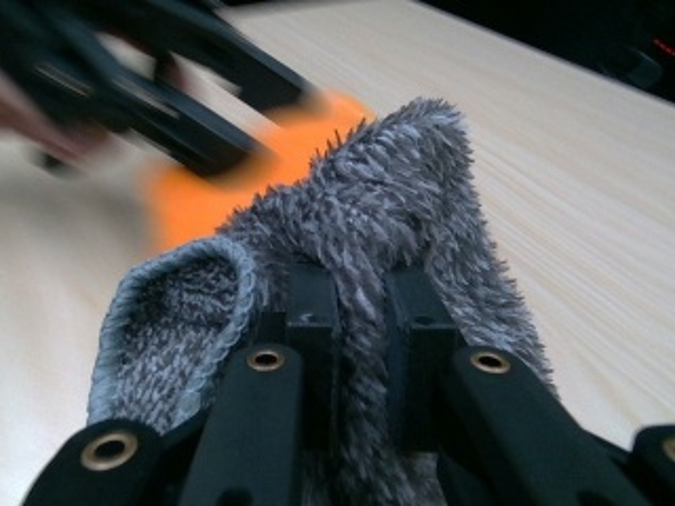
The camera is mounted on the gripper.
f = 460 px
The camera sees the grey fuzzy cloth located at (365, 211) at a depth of 9 centimetres.
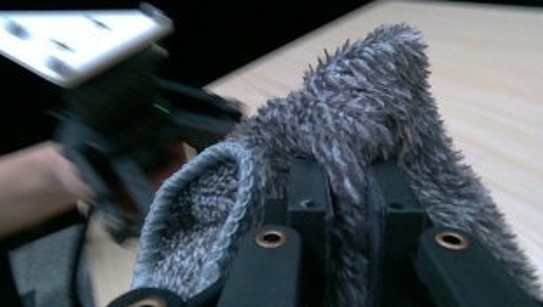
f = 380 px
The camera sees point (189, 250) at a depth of 10 centimetres.
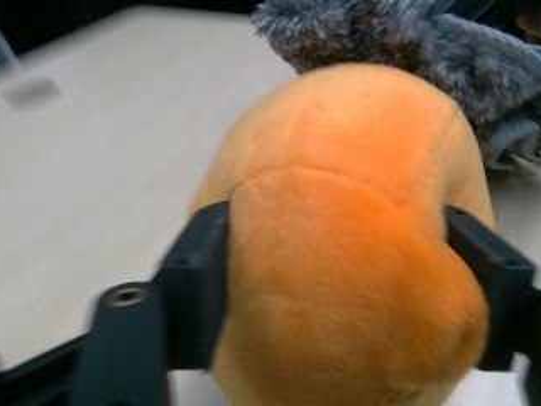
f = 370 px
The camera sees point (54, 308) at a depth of 20 centimetres.
